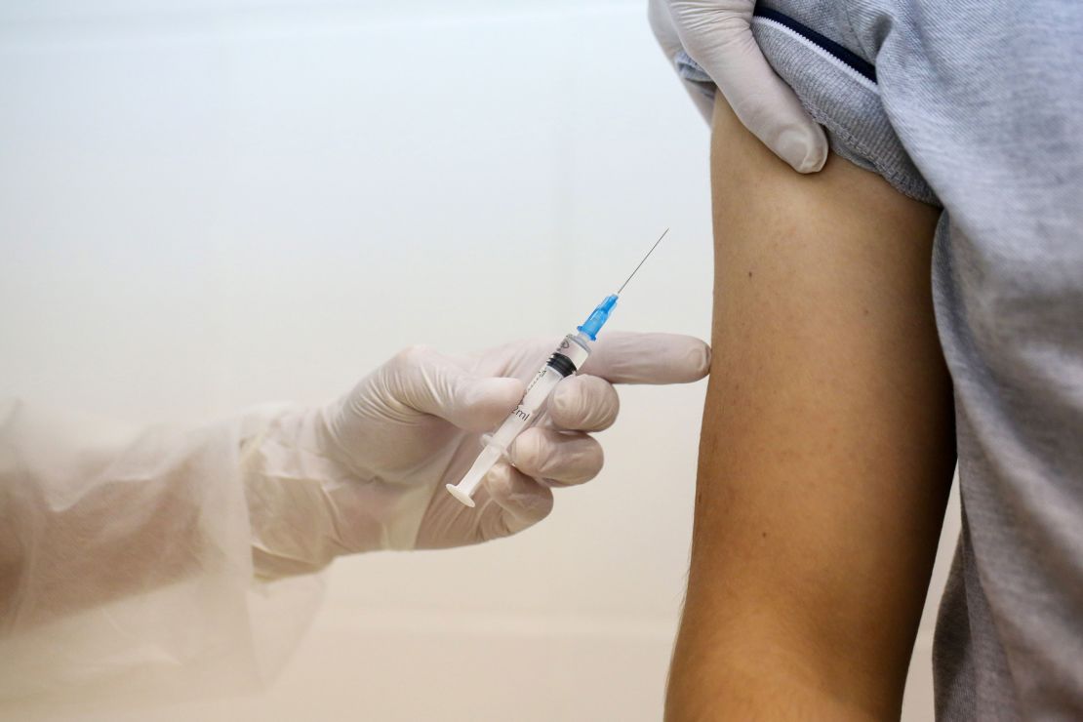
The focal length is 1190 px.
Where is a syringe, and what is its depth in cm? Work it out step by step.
Position in the image: (541, 388)
Endpoints: (456, 497), (668, 228)
Size in pixels = √((668 − 456)² + (497 − 228)²) = 342 px
Real size ≈ 9.9 cm
Distance = focal length × real size ÷ size in pixels = 1190 × 9.9 ÷ 342 = 34.4 cm
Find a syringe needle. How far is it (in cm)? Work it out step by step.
Position in the image: (642, 260)
Endpoints: (616, 295), (668, 228)
Size in pixels = √((668 − 616)² + (295 − 228)²) = 85 px
Real size ≈ 3.5 cm
Distance = focal length × real size ÷ size in pixels = 1190 × 3.5 ÷ 85 = 49.0 cm
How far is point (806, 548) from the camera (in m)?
0.28
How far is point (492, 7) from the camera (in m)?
0.60
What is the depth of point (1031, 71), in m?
0.26
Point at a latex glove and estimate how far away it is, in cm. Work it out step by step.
Position in the image: (434, 446)
Endpoints: (253, 514), (707, 352)
Size in pixels = √((707 − 253)² + (514 − 352)²) = 482 px
Real size ≈ 16.5 cm
Distance = focal length × real size ÷ size in pixels = 1190 × 16.5 ÷ 482 = 40.7 cm
